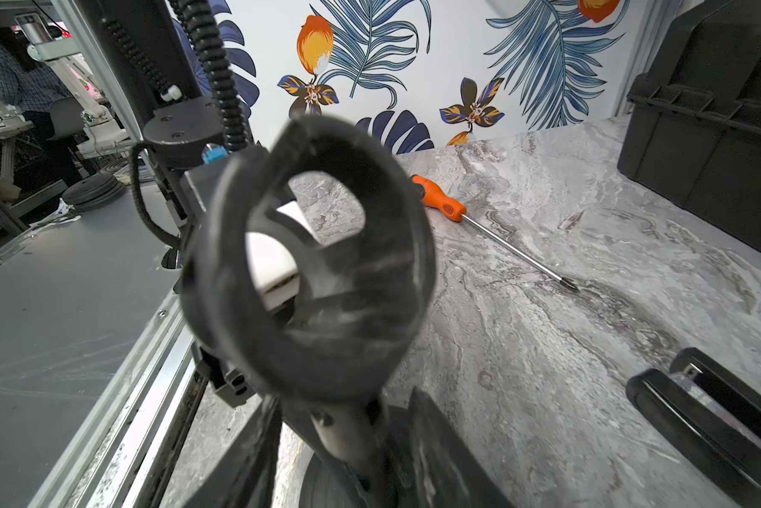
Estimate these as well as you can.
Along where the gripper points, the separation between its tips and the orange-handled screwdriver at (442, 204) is 32.7 centimeters.
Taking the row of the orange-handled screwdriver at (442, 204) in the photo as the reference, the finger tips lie below it.
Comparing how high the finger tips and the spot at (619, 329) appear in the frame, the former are lower.
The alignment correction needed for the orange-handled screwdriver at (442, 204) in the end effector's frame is 13.1 centimeters to the right and 4.0 centimeters down.
